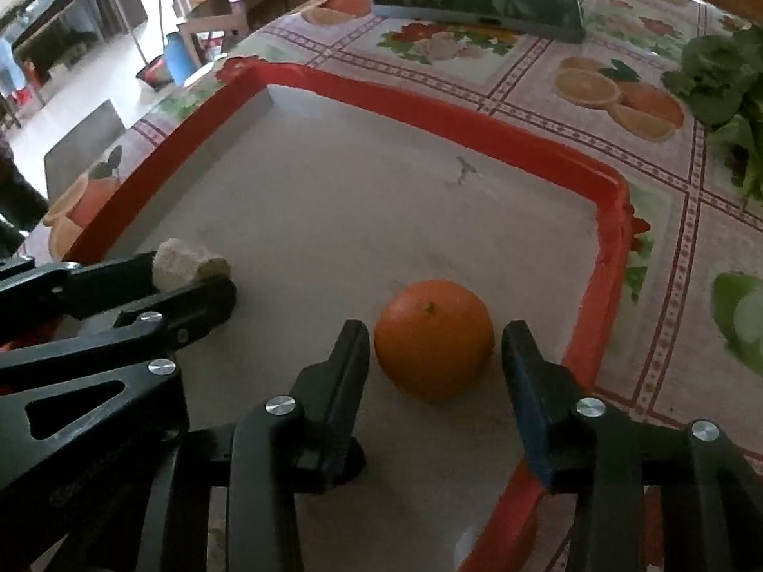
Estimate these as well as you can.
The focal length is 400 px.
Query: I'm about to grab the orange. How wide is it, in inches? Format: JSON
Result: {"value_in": 1.4}
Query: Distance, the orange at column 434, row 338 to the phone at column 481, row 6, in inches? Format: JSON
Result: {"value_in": 10.1}
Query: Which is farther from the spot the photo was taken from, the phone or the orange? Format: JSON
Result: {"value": "phone"}
